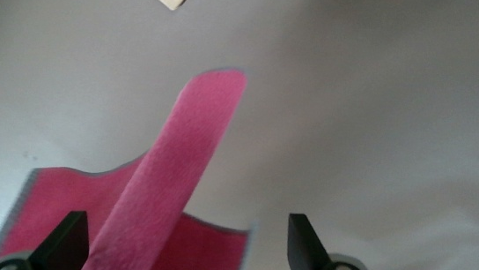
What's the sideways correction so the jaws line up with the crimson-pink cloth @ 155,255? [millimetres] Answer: 17 millimetres to the left
